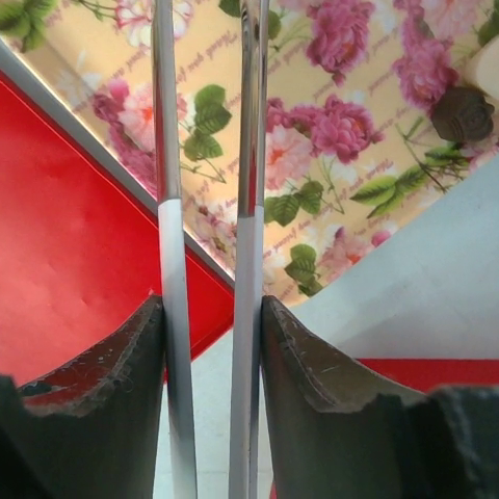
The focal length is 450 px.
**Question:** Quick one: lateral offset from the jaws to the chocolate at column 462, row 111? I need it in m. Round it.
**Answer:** 0.12 right

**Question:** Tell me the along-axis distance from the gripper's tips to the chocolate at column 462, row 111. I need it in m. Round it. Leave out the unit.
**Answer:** 0.11

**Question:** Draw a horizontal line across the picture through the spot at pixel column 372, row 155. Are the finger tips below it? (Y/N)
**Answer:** Y

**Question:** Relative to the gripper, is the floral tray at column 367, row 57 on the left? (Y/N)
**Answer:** N

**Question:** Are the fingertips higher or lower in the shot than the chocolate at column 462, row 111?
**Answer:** lower

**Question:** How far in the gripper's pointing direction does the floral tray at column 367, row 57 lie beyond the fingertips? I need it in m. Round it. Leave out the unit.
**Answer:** 0.12

